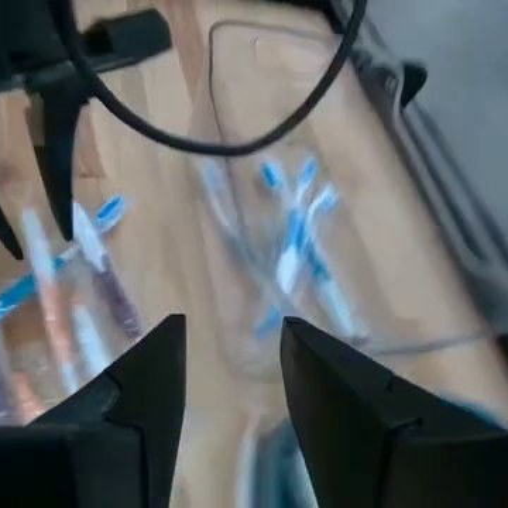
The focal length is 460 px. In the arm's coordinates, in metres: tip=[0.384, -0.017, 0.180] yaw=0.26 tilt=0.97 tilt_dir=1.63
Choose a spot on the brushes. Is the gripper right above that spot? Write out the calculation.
Brushes: pixel (45, 305)
Going straight down, the gripper lands at: (120, 464)
Offset right in the image ≈ -0.057 m
Offset up in the image ≈ 0.093 m
Image right, in the arm's axes = (cos(yaw), sin(yaw)) = (cos(0.26), sin(0.26)) = (0.966, 0.257)
Image up, in the arm's axes = (-sin(yaw), cos(yaw)) = (-0.257, 0.966)
Move = offset right × image right + offset up × image up = -0.057 × (0.966, 0.257) + 0.093 × (-0.257, 0.966) = (-0.079, 0.075) m
Target = tip + move = (0.384, -0.017) + (-0.079, 0.075) = (0.305, 0.058) m
Length of the move = √((-0.079)² + 0.075²) = 0.109 m
Lined up (within 0.02 m)? 0.109 ≥ 0.02, so no
